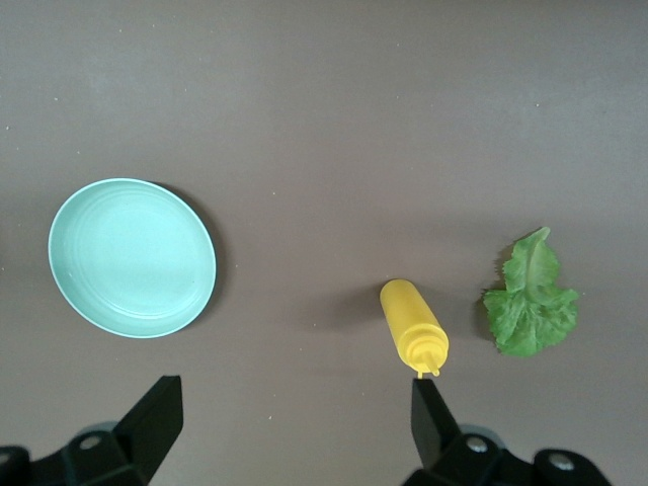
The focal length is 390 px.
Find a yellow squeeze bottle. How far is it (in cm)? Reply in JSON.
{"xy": [421, 341], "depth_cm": 35.2}
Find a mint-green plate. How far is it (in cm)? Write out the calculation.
Pixel: (134, 257)
Edge pixels: (71, 197), (193, 319)
Size in pixels = √((193 − 71)² + (319 − 197)²) = 173 px
Real size ≈ 19.9 cm
Depth = focal length × real size ÷ size in pixels = 390 × 19.9 ÷ 173 = 44.9 cm
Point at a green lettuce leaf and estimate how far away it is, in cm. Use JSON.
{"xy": [532, 314], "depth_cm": 49.1}
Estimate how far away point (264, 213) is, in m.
0.472
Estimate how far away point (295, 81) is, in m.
0.433
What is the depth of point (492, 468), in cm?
9.6
